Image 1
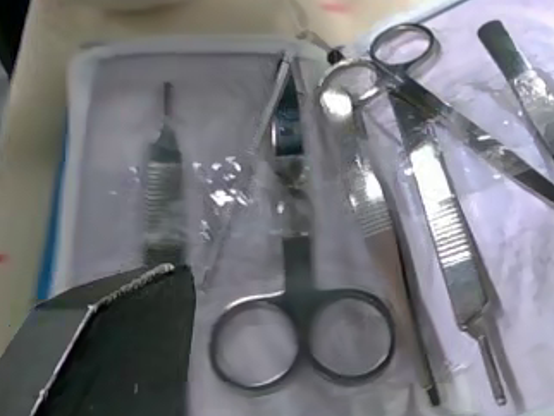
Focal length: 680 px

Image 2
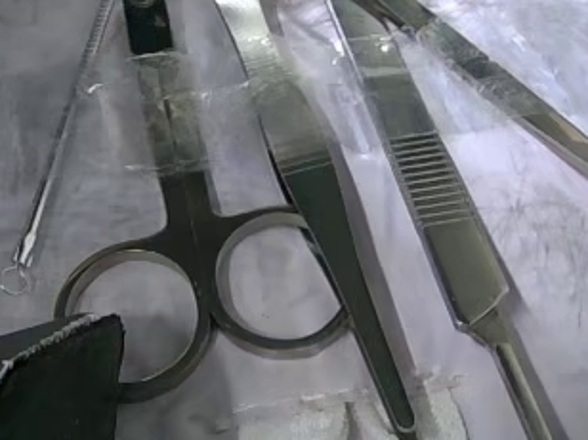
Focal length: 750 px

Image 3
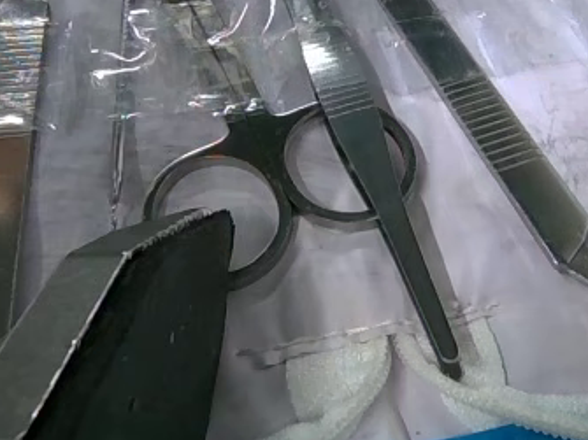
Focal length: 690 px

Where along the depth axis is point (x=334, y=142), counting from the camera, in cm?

12.5 cm

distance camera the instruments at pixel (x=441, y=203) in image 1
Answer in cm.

18.7 cm

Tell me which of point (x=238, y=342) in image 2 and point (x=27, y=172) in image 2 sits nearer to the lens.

Point (x=238, y=342) in image 2

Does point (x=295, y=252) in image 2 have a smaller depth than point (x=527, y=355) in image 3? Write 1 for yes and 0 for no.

0

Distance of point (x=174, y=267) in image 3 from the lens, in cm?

8.2 cm

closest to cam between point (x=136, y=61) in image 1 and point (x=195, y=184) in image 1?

Point (x=195, y=184) in image 1

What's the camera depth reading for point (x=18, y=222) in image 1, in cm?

20.8 cm

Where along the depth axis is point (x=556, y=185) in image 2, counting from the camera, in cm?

13.6 cm

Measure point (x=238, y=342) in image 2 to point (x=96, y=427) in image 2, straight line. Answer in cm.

3.1 cm

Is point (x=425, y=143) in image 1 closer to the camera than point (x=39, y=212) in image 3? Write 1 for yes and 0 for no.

0

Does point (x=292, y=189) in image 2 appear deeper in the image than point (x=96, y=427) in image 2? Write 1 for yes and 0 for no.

1

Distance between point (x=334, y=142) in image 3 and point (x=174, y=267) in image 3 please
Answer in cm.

5.2 cm

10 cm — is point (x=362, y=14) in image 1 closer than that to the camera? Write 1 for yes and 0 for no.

0

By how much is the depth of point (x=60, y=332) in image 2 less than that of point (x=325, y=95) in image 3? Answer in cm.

5.0 cm

